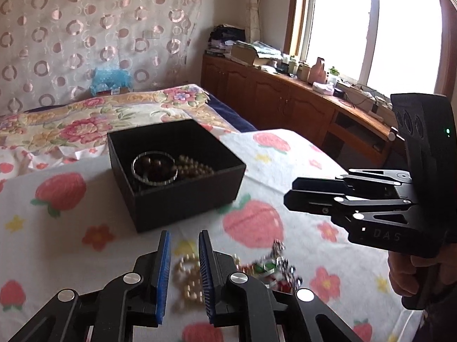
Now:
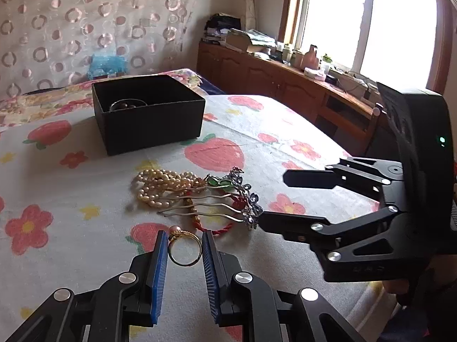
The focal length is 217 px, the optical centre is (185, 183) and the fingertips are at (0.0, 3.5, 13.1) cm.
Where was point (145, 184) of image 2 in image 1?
[189, 277]
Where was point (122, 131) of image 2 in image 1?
[154, 208]
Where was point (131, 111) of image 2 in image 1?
[167, 189]
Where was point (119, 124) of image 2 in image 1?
[152, 202]
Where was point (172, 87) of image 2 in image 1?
[201, 138]
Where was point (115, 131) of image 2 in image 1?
[147, 209]
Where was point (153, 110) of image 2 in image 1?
[190, 187]
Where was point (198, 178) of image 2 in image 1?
[245, 265]
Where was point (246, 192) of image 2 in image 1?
[291, 277]
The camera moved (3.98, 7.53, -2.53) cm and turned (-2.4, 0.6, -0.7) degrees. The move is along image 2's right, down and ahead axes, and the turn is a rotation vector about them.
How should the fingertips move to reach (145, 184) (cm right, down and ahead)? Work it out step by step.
In image 1: (189, 277)
Lens distortion: too large to triangulate
Estimated depth ≈ 21.0 cm
Right of the camera = (x − centre x) × depth / focal length = (145 − 185) × 21.0 / 217 = -3.9 cm
Down from the camera = (y − centre y) × depth / focal length = (184 − 183) × 21.0 / 217 = 0.1 cm
Offset = (right, down, depth) − fingertips = (-3.9, 0.1, 21.0) − (0.0, 3.5, 13.1) = (-3.9, -3.4, 7.9) cm
Between the fingers? no
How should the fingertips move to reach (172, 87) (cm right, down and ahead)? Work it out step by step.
In image 1: (201, 138)
Lens distortion: too large to triangulate
Estimated depth ≈ 32.0 cm
Right of the camera ≈ -2.1 cm
Down from the camera ≈ -15.3 cm
Offset = (right, down, depth) − fingertips = (-2.1, -15.3, 32.0) − (0.0, 3.5, 13.1) = (-2.1, -18.8, 18.9) cm
Between the fingers? no
